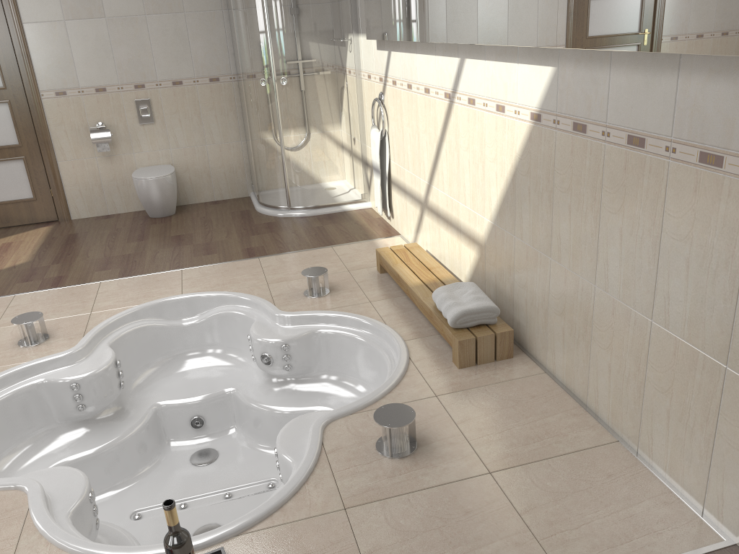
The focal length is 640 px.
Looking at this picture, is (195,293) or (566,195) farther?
(195,293)

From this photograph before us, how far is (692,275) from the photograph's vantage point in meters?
1.79

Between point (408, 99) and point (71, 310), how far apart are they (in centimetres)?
233

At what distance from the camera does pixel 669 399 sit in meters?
1.97

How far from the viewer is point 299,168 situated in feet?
16.4

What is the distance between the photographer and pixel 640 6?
66.9 inches

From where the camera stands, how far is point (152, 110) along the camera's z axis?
17.6 ft

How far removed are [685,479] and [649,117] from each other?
1.10 meters

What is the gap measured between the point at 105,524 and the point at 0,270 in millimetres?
2550

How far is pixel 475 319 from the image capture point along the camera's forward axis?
2.80m

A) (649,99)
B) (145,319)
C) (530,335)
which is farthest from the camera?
(145,319)

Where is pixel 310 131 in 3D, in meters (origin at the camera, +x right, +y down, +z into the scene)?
(-0.45, -1.11, 4.91)

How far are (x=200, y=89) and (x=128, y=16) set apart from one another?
76 cm

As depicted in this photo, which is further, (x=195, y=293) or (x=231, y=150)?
(x=231, y=150)

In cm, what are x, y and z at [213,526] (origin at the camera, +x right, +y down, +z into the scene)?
(-70, 112, 288)

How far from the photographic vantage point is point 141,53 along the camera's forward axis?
204 inches

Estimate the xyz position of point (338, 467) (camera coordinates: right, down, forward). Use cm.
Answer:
(-11, 66, 222)

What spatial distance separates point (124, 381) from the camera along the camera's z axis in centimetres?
348

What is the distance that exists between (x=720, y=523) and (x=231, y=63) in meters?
4.87

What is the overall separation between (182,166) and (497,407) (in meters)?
4.03

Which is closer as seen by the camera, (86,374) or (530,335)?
(530,335)

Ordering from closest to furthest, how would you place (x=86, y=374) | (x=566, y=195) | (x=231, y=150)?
(x=566, y=195) < (x=86, y=374) < (x=231, y=150)

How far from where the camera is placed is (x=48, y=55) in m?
5.02
